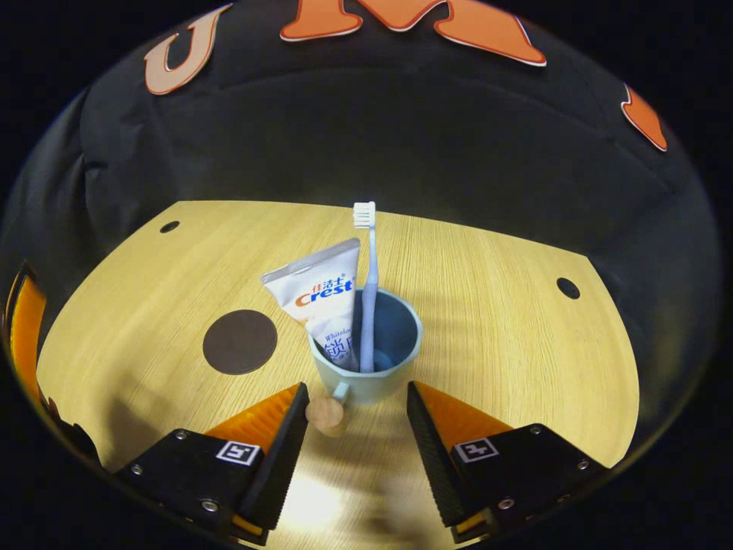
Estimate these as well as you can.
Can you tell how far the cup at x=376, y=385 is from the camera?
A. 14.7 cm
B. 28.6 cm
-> A. 14.7 cm
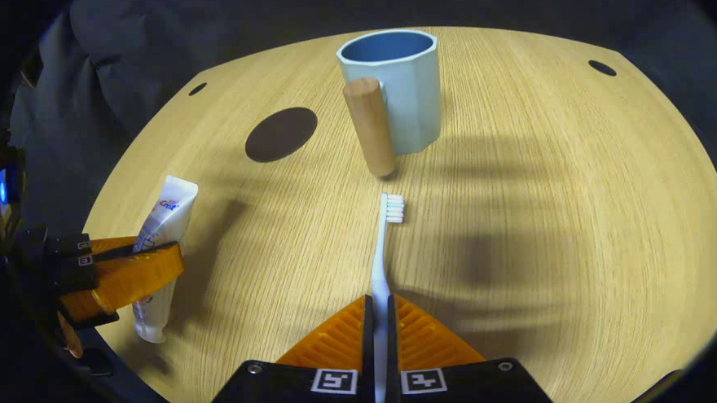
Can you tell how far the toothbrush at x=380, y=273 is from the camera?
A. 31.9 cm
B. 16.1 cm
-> B. 16.1 cm
